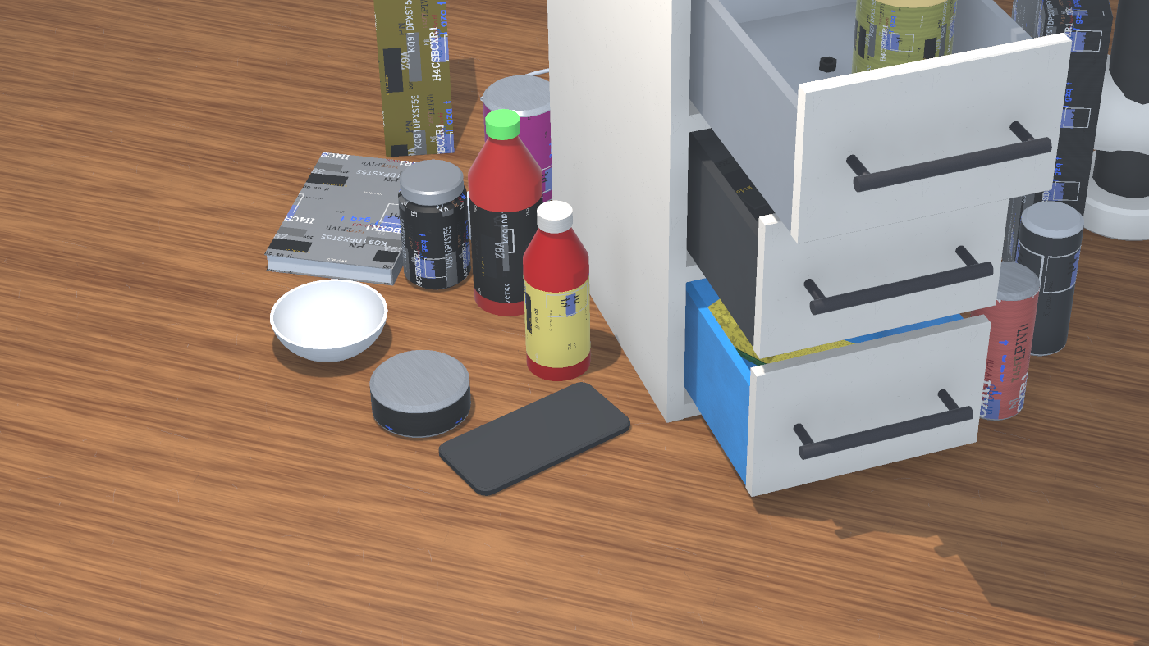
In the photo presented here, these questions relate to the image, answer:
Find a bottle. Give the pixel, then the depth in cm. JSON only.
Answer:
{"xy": [556, 297], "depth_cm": 185.5}

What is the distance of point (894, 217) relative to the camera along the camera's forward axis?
155.7cm

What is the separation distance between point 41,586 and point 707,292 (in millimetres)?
645

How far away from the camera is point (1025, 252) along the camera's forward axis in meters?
1.872

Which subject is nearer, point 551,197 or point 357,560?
point 357,560

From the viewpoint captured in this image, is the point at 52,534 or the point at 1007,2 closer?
the point at 52,534

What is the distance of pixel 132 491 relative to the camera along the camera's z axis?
5.909 ft

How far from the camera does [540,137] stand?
2081 mm

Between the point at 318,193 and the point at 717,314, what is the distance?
0.449m

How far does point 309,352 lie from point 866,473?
0.491 m

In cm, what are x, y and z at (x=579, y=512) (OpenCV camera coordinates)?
(0.4, 15.4, 177.1)

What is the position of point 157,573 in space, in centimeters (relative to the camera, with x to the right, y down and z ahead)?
(-32.8, 19.7, 172.2)

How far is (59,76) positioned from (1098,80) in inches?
43.88

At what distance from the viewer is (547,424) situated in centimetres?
184.9

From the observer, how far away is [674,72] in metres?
1.657

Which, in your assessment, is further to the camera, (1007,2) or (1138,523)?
(1007,2)

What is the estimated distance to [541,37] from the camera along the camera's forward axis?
2.397m

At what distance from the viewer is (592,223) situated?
195.4 cm
